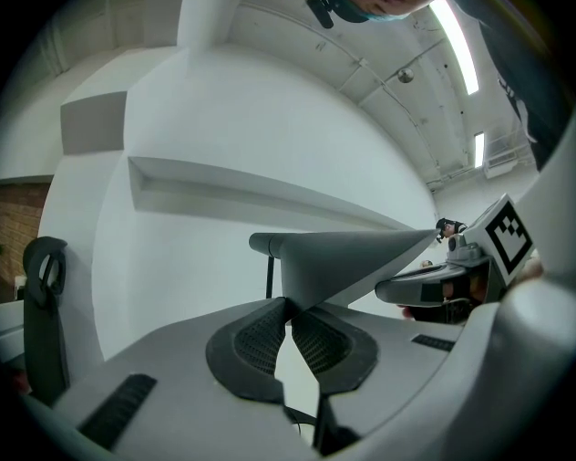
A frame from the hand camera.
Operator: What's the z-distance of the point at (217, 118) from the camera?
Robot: 451mm
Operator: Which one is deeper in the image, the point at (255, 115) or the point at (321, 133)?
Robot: the point at (321, 133)
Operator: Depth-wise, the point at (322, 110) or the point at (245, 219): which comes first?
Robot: the point at (245, 219)
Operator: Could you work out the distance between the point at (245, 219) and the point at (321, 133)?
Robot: 694mm
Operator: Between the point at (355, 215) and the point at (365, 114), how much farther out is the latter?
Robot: 439mm
